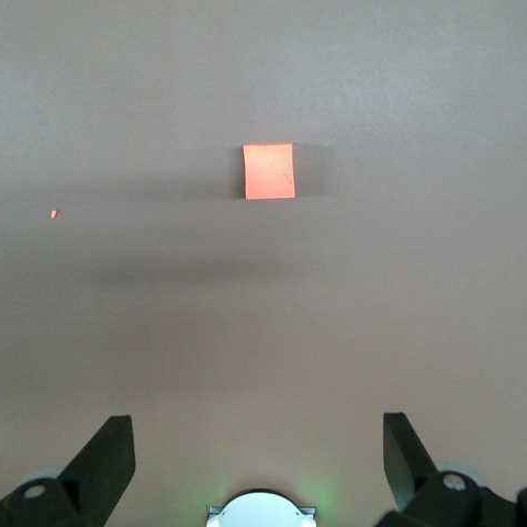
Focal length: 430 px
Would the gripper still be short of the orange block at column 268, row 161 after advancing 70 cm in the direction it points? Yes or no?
No
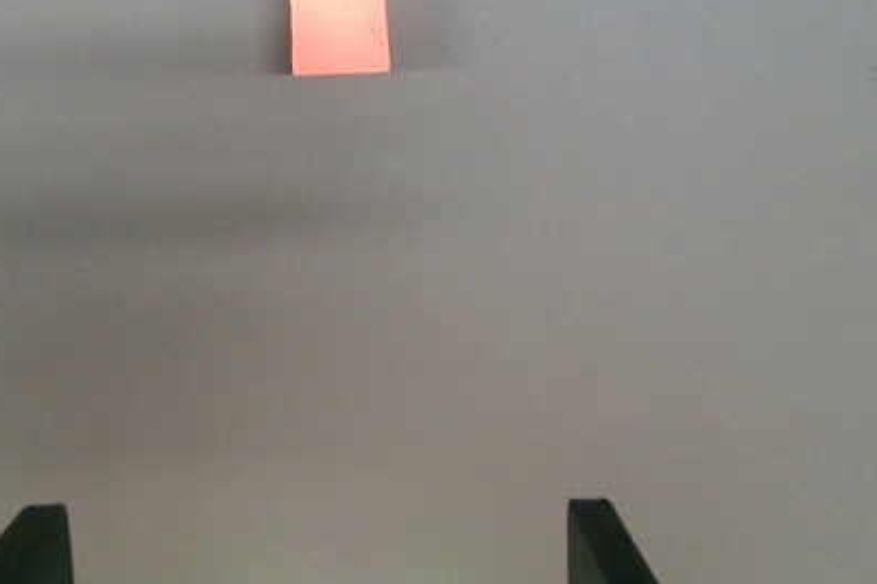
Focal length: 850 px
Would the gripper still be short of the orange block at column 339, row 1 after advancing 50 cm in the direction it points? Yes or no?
No
